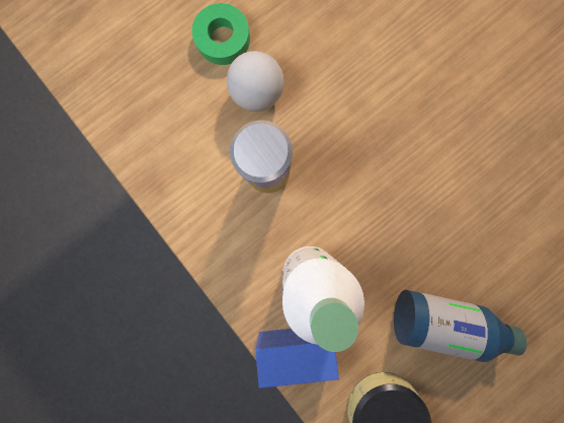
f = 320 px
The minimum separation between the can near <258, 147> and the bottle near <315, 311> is 7.5cm.
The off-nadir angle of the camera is 1°.
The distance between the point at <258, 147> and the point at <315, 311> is 13.4cm.
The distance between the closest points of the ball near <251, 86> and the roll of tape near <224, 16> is 1.9cm.
